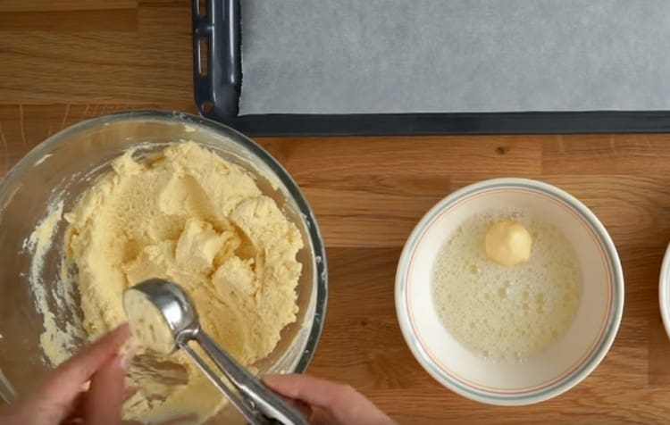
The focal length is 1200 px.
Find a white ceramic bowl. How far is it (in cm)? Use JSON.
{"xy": [562, 350], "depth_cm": 80.0}
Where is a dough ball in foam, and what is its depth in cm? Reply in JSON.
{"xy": [508, 243], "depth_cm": 79.0}
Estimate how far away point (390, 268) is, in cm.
81.7
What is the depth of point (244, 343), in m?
0.78
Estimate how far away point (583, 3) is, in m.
0.81
